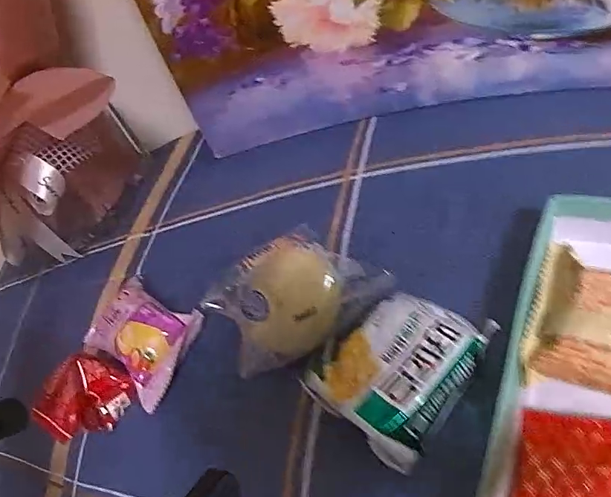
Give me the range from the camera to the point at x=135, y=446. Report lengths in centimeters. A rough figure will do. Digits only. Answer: 27
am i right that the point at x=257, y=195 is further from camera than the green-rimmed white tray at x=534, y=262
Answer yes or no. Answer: Yes
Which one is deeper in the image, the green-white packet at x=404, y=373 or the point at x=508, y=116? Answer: point at x=508, y=116
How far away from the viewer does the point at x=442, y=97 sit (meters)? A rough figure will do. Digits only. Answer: 0.32
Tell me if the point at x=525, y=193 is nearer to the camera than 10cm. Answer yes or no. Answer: No
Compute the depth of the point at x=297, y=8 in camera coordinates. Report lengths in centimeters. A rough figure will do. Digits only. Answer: 31
